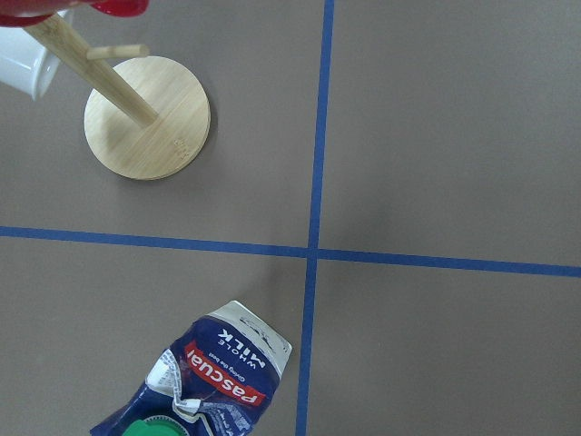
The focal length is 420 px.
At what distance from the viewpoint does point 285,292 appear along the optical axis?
40.9cm

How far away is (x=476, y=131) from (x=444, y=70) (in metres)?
0.069

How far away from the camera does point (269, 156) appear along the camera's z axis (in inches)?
16.66

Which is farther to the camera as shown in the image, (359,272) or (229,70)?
(229,70)

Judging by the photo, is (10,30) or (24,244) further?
(24,244)

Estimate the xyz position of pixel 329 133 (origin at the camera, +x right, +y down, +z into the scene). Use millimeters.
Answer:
(38, -87, 423)

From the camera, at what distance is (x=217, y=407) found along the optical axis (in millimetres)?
215

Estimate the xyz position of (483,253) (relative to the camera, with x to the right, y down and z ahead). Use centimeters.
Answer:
(18.4, 3.2, 40.4)

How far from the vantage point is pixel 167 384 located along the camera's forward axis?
214 millimetres

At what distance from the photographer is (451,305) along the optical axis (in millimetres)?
400

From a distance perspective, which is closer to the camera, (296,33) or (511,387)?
(511,387)

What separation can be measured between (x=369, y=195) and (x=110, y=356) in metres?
0.297

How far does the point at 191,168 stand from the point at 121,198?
0.252 ft

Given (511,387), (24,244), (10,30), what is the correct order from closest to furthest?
(10,30) → (511,387) → (24,244)

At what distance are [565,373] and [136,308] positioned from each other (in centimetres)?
41.0

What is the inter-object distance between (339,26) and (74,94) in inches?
11.18

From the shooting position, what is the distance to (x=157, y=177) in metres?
0.415

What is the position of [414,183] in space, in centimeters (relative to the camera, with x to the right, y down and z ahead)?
(12.1, -3.7, 41.4)

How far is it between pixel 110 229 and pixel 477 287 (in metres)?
0.363

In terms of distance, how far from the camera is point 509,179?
0.410 metres

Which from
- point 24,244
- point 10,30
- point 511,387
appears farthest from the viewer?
point 24,244

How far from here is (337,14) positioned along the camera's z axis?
436mm

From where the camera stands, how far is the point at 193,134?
416 mm
